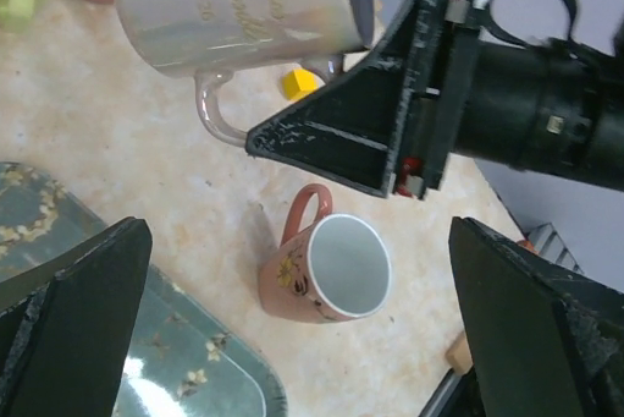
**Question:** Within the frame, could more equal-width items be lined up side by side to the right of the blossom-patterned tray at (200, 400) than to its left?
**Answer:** Yes.

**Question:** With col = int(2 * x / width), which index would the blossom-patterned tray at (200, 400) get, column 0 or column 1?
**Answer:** Column 0.

